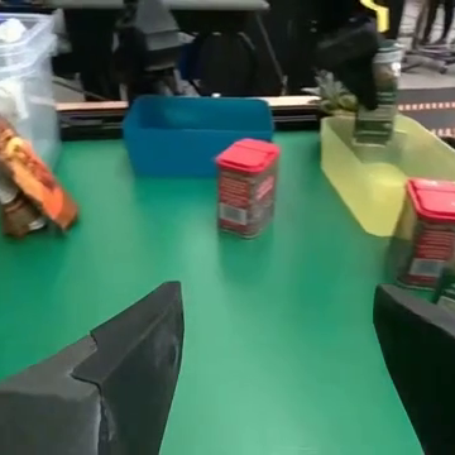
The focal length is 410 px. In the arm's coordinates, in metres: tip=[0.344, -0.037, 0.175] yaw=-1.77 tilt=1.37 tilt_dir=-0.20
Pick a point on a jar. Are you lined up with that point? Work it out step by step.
Jar: at (376, 113)
Going straight down, the gripper lands: below the image
Gap right in the image ≈ 0.136 m
Gap up in the image ≈ 0.376 m
Image right, in the arm's axes = (cos(yaw), sin(yaw)) = (cos(-1.77), sin(-1.77)) = (-0.198, -0.980)
Image up, in the arm's axes = (-sin(yaw), cos(yaw)) = (0.980, -0.198)
Move = gap right · image right + gap up · image up = 0.136 · (-0.198, -0.980) + 0.376 · (0.980, -0.198) = (0.342, -0.208) m
New position = tip + move = (0.344, -0.037) + (0.342, -0.208) = (0.686, -0.245) m
Length of the move = √(0.342² + (-0.208)²) = 0.400 m
Lined up (within 0.02 m)? 0.400 ≥ 0.02, so no
